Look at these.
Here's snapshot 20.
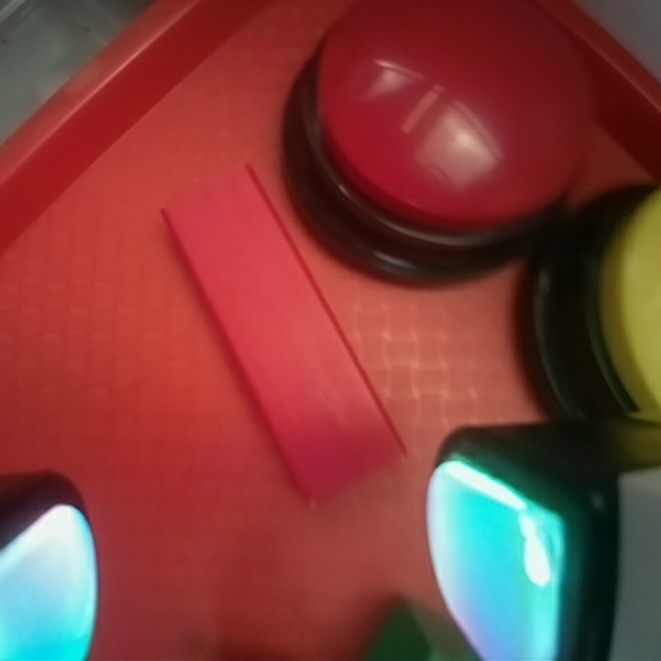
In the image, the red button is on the right.
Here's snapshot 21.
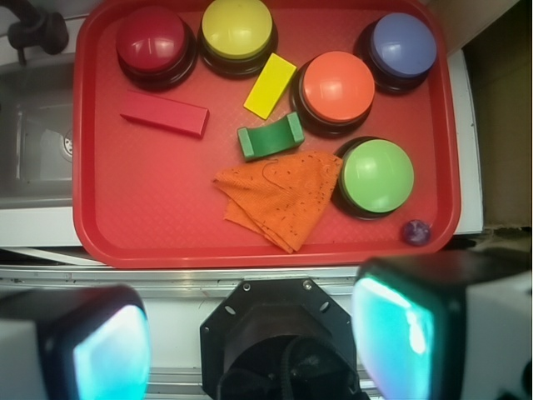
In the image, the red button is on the left.
